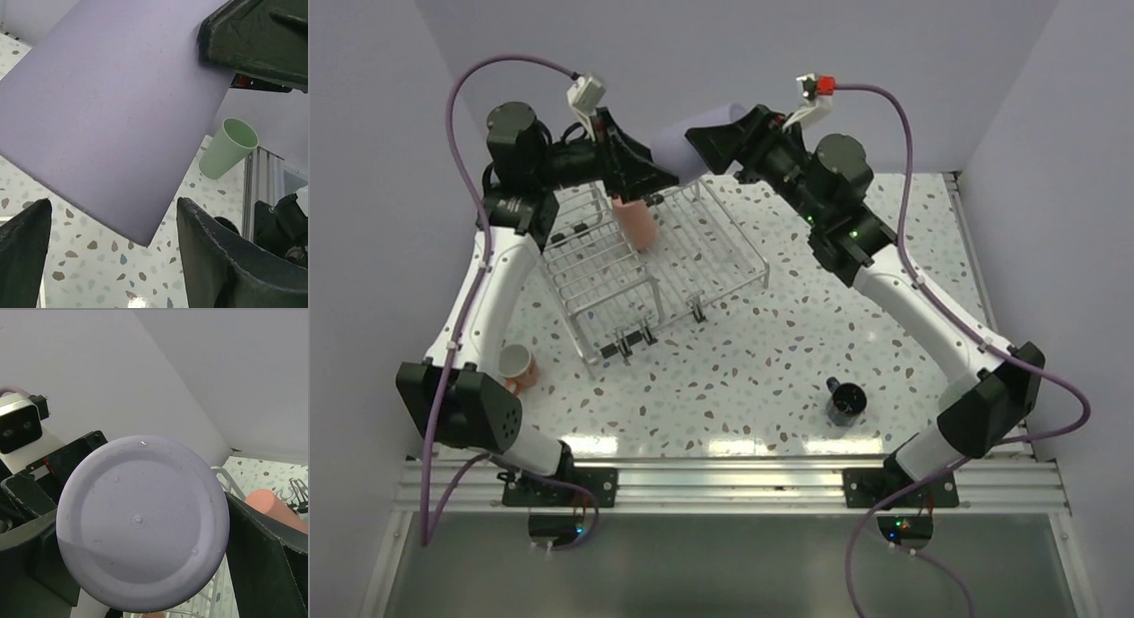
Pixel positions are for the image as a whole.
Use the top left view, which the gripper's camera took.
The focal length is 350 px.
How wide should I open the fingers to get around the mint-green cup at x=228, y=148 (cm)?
7.8 centimeters
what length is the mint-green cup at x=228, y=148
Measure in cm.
14.5 centimeters
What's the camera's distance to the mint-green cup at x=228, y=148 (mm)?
724 millimeters
